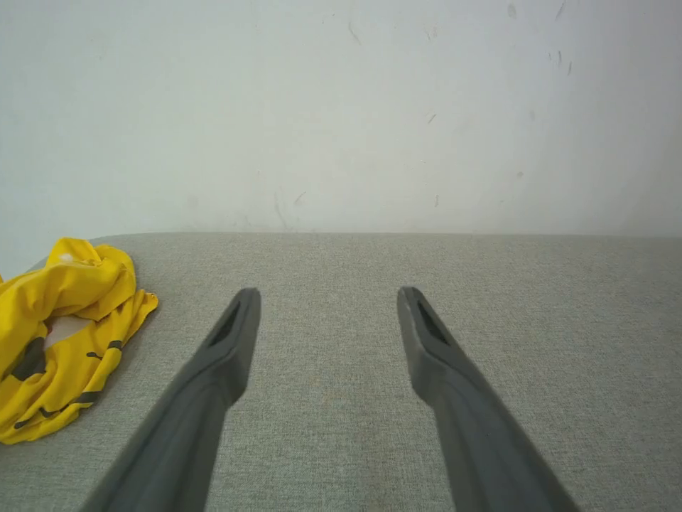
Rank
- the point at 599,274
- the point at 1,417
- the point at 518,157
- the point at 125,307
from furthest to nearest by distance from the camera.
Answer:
1. the point at 518,157
2. the point at 599,274
3. the point at 125,307
4. the point at 1,417

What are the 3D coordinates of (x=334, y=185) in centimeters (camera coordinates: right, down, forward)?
(-1.1, -11.4, 57.1)

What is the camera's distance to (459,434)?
6.5 centimetres

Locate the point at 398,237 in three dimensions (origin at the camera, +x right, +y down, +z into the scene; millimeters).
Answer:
(72, -24, 451)

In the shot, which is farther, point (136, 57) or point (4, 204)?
point (4, 204)

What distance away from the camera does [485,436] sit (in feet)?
0.203

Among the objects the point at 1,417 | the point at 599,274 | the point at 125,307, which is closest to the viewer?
the point at 1,417

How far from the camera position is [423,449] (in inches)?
8.33

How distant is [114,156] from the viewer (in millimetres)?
545

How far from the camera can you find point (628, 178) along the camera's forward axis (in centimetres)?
55.6

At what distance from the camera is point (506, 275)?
14.35 inches

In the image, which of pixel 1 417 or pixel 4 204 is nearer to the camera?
pixel 1 417

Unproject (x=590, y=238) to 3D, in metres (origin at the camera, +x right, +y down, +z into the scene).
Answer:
(0.328, -0.023, 0.457)

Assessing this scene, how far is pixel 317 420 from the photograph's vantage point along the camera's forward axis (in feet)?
0.740

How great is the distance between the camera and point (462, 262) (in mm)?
389

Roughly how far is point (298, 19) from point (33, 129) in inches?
17.34

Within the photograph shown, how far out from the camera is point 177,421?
62 mm

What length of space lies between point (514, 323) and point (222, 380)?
284 mm

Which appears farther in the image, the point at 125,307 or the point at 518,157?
the point at 518,157

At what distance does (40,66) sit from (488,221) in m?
0.722

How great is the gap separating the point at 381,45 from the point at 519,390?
43.6 cm

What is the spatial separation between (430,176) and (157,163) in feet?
1.424

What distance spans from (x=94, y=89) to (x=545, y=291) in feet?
2.080
